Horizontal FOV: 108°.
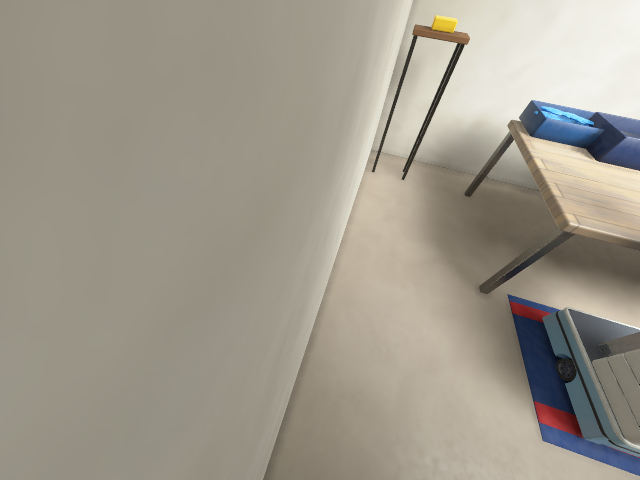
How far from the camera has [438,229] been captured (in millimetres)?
2130

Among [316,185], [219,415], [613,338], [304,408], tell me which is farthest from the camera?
[613,338]

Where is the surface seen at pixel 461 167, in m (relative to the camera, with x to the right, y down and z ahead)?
(1.684, -0.863, 2.746)

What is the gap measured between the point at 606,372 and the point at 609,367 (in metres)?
0.030

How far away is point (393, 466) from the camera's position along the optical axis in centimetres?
109.3

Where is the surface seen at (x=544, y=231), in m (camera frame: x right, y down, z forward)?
(2.187, -0.083, 2.247)

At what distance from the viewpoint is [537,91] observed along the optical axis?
2.072 metres

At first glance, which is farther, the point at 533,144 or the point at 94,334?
the point at 533,144

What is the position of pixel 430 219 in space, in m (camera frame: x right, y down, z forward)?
(1.057, -0.196, 2.206)

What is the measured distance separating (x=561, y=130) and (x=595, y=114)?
32.2 cm

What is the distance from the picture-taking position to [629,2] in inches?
63.19

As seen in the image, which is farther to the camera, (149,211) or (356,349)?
(356,349)

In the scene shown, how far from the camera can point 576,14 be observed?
1707 millimetres

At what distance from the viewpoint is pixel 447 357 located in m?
1.426

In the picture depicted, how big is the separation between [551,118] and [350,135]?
2144 mm

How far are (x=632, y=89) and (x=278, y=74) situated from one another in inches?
131.56

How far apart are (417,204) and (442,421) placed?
1755 mm

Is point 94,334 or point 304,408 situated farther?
point 304,408

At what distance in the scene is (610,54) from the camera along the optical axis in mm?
1796

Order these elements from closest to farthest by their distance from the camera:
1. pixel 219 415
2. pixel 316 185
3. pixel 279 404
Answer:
pixel 219 415, pixel 316 185, pixel 279 404

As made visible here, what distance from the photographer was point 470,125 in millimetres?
2411

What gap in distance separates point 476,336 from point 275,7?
1.922m

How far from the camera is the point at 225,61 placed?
0.081 metres
